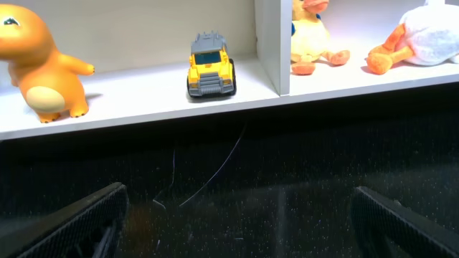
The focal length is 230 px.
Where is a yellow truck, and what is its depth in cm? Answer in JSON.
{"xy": [211, 79], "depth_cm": 28.4}
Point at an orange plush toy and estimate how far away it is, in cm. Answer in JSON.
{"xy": [44, 70], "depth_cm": 27.8}
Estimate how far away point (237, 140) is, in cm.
39.4
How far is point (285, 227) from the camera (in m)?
0.25
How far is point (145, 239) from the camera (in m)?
0.26
